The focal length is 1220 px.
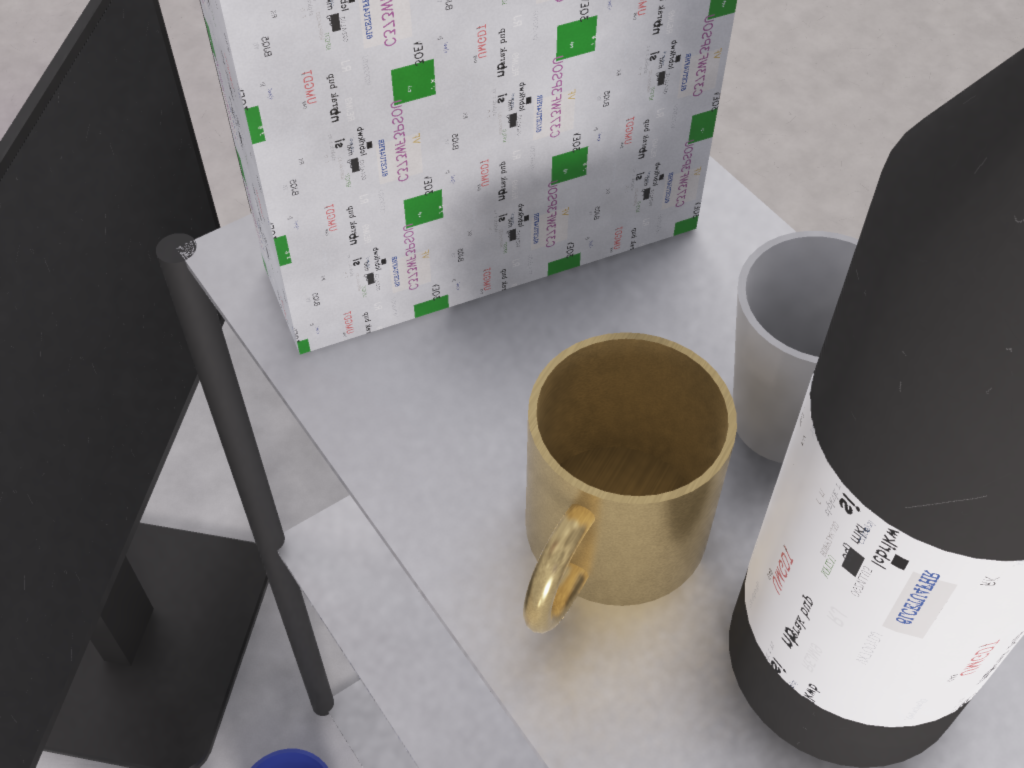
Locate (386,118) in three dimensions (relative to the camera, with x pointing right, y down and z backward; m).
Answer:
(-0.047, -0.100, -0.458)

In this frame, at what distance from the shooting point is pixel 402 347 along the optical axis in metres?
0.546

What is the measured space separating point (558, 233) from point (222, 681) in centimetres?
65.2

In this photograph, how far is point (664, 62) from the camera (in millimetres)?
494

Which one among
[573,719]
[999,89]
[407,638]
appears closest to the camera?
[999,89]

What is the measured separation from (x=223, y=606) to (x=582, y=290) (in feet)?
2.118

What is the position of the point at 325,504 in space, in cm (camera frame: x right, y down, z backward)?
(-17.8, 11.5, -116.3)

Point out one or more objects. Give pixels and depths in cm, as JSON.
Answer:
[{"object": "mug", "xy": [622, 445], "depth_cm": 50.9}]

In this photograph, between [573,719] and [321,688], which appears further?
[321,688]

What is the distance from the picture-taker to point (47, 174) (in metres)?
0.770

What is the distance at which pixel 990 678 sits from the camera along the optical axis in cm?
45.4

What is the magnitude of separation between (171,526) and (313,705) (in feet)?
0.788

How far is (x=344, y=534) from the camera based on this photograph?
814 mm

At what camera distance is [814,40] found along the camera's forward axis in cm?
286.2

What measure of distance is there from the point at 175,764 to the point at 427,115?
72.5cm

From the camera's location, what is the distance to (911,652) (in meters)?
0.357

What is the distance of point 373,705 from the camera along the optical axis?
3.412ft

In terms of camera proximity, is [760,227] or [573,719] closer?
[573,719]
